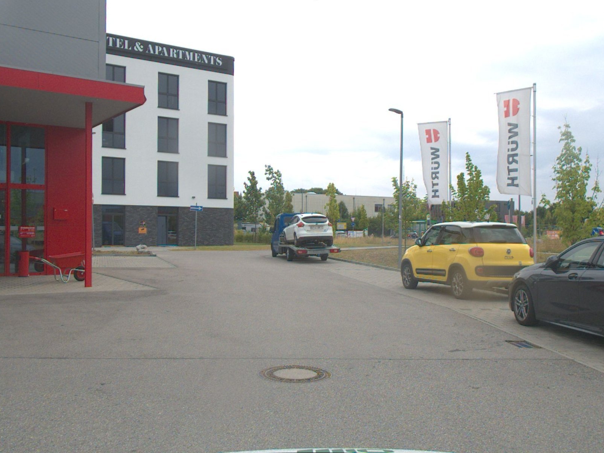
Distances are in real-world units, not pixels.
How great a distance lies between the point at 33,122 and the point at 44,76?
417cm

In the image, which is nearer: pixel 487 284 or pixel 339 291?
pixel 487 284

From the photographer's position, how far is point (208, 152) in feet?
158

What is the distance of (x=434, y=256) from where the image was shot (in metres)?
14.5

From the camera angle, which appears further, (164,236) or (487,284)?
(164,236)

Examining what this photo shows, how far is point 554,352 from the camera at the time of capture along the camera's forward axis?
24.4ft

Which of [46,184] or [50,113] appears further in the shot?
[46,184]

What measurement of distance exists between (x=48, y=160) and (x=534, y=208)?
1672cm

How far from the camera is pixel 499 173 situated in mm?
23718

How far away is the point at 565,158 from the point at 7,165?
54.6 feet

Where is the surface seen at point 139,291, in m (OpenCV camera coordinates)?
(-3.52, 1.34, 13.30)

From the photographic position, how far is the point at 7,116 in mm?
15726

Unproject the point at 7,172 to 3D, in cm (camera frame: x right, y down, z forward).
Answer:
(-784, -138, 1636)

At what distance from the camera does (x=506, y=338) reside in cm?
838

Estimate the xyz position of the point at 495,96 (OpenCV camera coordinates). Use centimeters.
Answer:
(765, -490, 2393)

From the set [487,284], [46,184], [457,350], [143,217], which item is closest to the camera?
[457,350]

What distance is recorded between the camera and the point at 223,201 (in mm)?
48906

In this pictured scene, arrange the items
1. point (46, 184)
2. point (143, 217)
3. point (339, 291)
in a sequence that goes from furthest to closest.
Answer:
1. point (143, 217)
2. point (46, 184)
3. point (339, 291)

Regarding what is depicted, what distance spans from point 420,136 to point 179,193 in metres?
22.5

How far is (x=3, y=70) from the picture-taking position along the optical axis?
12283 millimetres

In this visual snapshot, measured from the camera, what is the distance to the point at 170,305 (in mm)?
11121

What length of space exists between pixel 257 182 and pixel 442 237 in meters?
45.8

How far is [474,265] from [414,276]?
9.30 feet
